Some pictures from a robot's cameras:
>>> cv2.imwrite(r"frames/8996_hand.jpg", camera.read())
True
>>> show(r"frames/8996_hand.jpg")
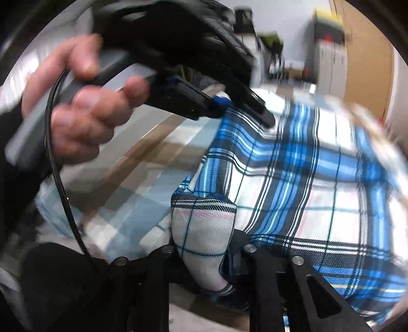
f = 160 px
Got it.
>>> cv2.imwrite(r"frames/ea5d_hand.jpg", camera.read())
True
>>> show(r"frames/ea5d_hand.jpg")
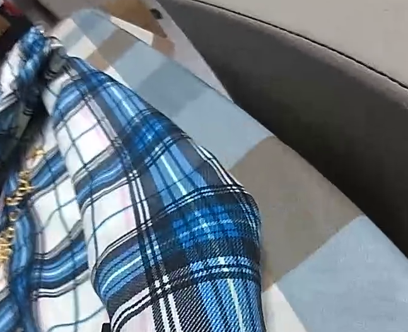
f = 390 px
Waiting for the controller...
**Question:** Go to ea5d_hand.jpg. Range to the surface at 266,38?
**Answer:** Around 167 mm.

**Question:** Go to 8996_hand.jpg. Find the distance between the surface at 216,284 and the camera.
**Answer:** Maybe 75 mm.

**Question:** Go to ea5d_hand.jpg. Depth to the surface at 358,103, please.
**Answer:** Around 131 mm.

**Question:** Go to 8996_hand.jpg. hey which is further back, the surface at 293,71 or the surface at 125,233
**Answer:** The surface at 293,71 is deeper.

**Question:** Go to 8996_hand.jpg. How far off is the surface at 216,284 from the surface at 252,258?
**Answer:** It comes to 27 mm.

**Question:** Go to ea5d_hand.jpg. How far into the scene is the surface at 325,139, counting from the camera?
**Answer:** 182 mm, roughly.

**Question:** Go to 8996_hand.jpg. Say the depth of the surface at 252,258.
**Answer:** Depth: 74 mm.

